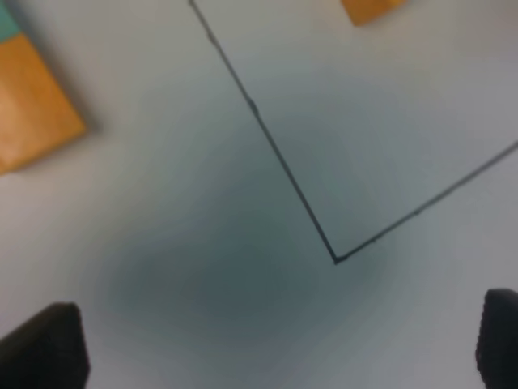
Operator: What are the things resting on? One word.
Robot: Tabletop
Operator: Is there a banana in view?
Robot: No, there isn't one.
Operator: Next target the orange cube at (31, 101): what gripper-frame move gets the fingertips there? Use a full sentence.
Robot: The gripper-frame move from the fingertips to the orange cube at (31, 101) is 86 mm to the left, 34 mm up and 91 mm forward.
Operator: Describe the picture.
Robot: A blurry close-up shows a pale surface with two dark lines meeting at a corner, orange blocks and a bit of green near the edges, and dark gripper tips at the bottom corners.
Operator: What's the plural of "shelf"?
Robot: It's "shelves".
